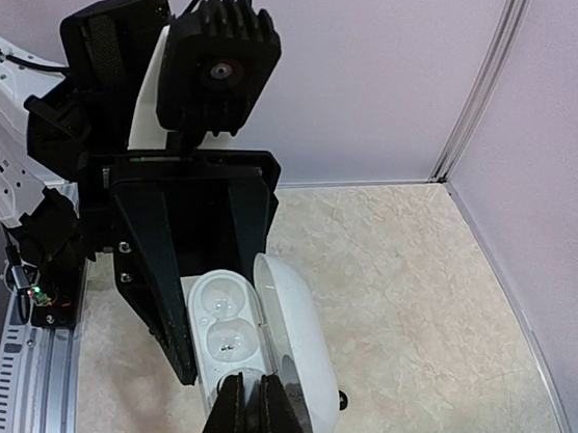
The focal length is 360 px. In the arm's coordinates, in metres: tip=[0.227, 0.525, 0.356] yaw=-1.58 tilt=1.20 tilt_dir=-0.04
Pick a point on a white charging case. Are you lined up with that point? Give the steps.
White charging case: at (258, 330)
Where the gripper would land if lowered straight down: (251, 390)
Gap right in the picture ≈ 0.003 m
Gap up in the picture ≈ 0.019 m
Picture right, in the arm's axes = (cos(yaw), sin(yaw)) = (cos(-1.58), sin(-1.58)) = (-0.009, -1.000)
Picture up, in the arm's axes = (-sin(yaw), cos(yaw)) = (1.000, -0.009)
Move = gap right × picture right + gap up × picture up = 0.003 × (-0.009, -1.000) + 0.019 × (1.000, -0.009) = (0.019, -0.003) m
New position = tip + move = (0.227, 0.525) + (0.019, -0.003) = (0.246, 0.522) m
Distance to move = √(0.019² + (-0.003)²) = 0.019 m
Lined up (within 0.02 m)? 0.019 < 0.02, so yes
